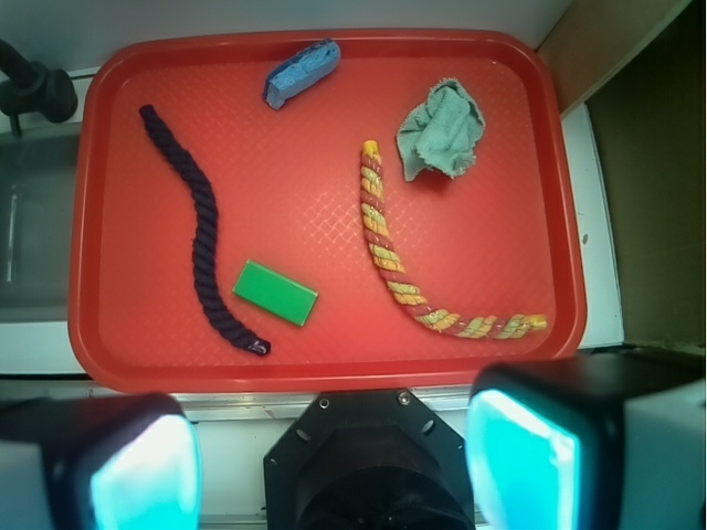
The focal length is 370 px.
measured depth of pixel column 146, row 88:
31.7 centimetres.
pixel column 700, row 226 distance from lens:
22.6 centimetres.
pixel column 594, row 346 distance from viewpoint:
30.4 centimetres.
